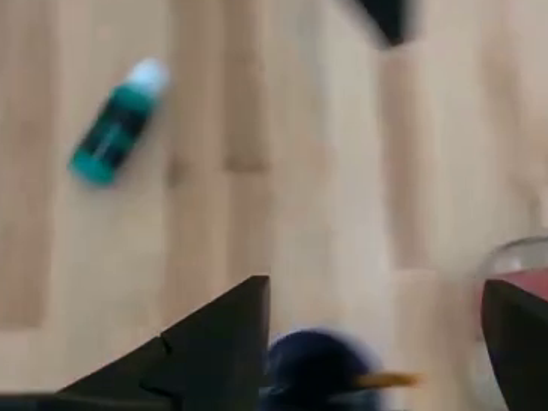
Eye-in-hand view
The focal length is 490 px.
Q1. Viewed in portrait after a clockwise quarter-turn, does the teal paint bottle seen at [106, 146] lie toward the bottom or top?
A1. Top

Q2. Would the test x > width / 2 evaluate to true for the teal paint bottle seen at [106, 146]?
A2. No

